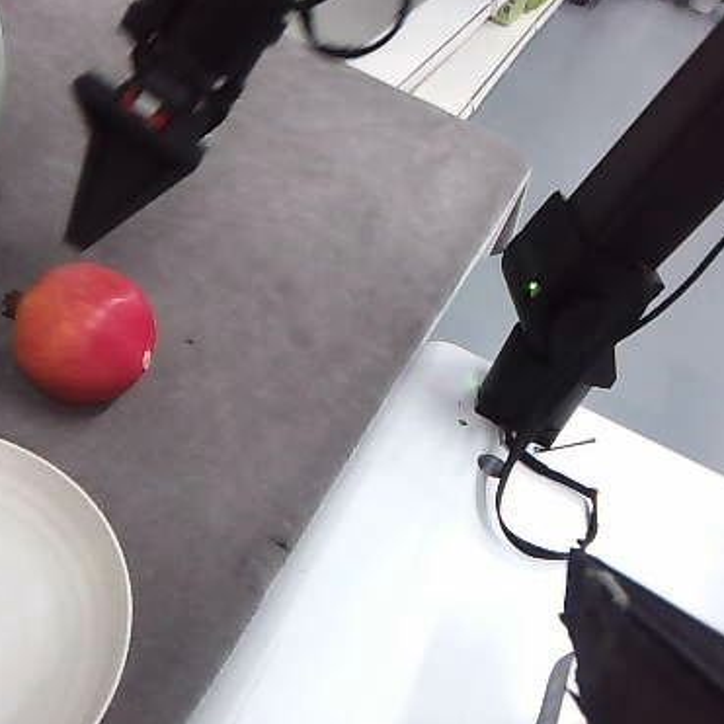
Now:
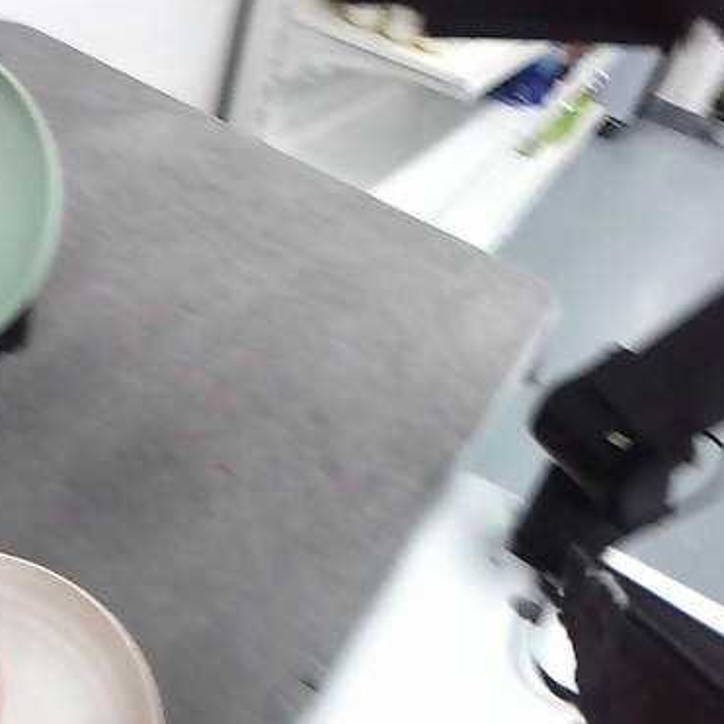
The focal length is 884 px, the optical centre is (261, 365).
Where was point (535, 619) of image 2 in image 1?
[502, 477]
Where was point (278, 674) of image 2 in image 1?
[248, 537]
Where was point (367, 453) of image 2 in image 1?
[335, 323]
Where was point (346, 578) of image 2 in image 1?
[315, 445]
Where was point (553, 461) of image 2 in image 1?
[516, 320]
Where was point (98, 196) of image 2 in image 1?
[48, 63]
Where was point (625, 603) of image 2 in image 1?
on the gripper
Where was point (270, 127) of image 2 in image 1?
out of view
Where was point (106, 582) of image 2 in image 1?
[73, 455]
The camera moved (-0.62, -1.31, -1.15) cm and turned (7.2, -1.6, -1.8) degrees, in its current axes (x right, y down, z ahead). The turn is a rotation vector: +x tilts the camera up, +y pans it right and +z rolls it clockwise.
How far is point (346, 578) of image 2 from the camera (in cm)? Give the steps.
In image 1: (315, 445)
Lens distortion: small
Corrected for the turn = (315, 445) rotated by (-7.2, 1.6, 1.8) degrees = (337, 561)
Disparity in y = 561 - 578 = -17 px
Pixels from centre = 561 - 365 = 196 px
Depth = (focal length · move down - pixels from centre · move ahead) / disparity = (884 · (-1.31) - 196 · (-1.15)) / (-17) = (-1158.04 - (-225.4)) / (-17) = -932.64 / (-17) = 54.9 cm
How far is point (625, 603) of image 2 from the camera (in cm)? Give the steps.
In image 1: it moves with the camera, so can't triangulate
Estimated depth ≈ 10.8 cm
